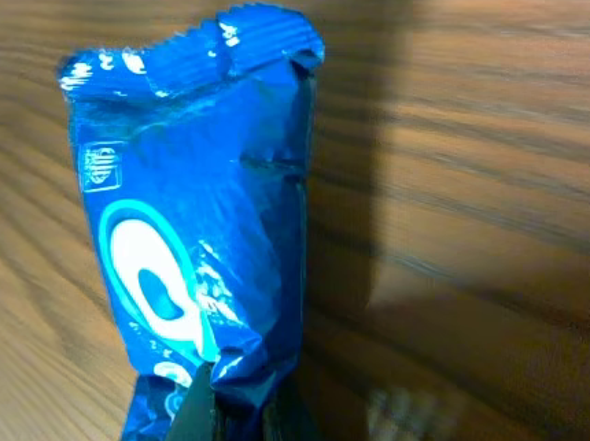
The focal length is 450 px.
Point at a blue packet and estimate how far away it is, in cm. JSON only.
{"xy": [192, 107], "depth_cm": 7.8}
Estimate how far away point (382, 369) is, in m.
0.09
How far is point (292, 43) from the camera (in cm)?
7.3
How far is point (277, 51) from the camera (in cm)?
7.4
